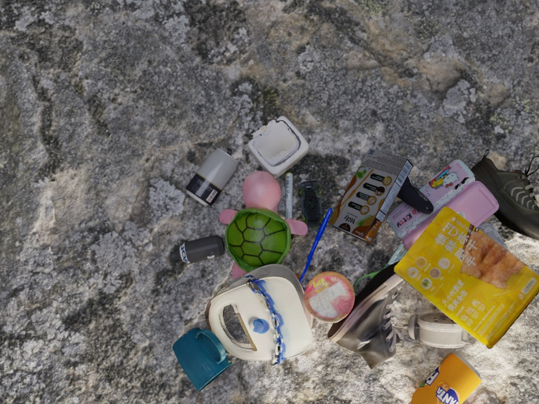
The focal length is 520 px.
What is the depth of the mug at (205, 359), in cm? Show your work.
Edges: (185, 333), (217, 377)
True size ~ 10.7 cm
Apparent size = sqrt((217 - 185)**2 + (377 - 333)**2) = 54 px
Depth = focal length * true size / apparent size = 520 * 10.7 / 54 = 103.0 cm
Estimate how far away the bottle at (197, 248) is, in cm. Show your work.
Edges: (169, 256), (224, 244)
True size ~ 11.6 cm
Apparent size = sqrt((224 - 169)**2 + (256 - 244)**2) = 56 px
Depth = focal length * true size / apparent size = 520 * 11.6 / 56 = 107.7 cm
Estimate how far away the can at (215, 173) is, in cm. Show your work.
Edges: (231, 150), (195, 199)
True size ~ 12.7 cm
Apparent size = sqrt((231 - 195)**2 + (199 - 150)**2) = 61 px
Depth = focal length * true size / apparent size = 520 * 12.7 / 61 = 108.3 cm
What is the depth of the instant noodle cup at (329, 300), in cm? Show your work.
Edges: (329, 271), (329, 322)
True size ~ 10.4 cm
Apparent size = 322 - 271 = 51 px
Depth = focal length * true size / apparent size = 520 * 10.4 / 51 = 106.0 cm
